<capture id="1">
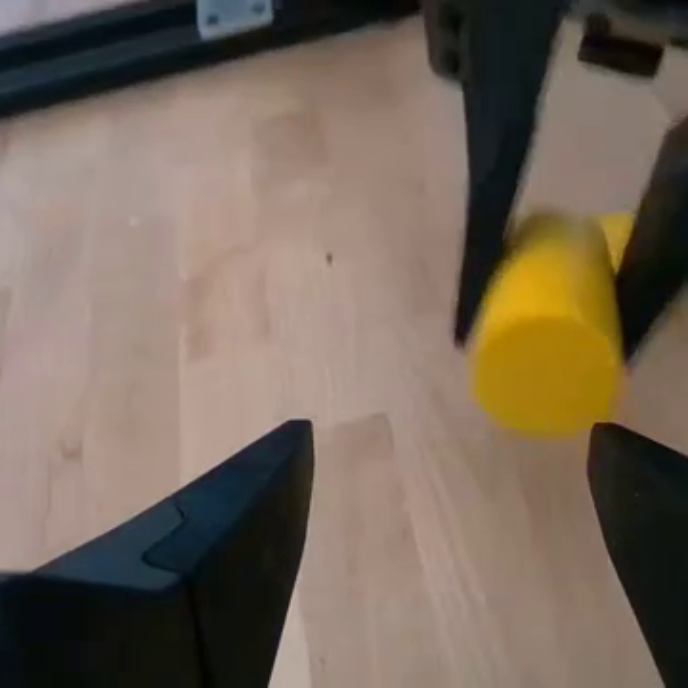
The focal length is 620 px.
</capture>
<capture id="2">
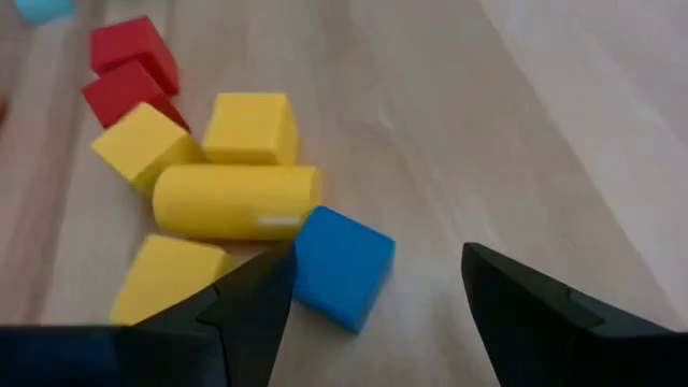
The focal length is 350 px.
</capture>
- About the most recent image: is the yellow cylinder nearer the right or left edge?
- left
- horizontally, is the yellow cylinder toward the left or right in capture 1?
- right
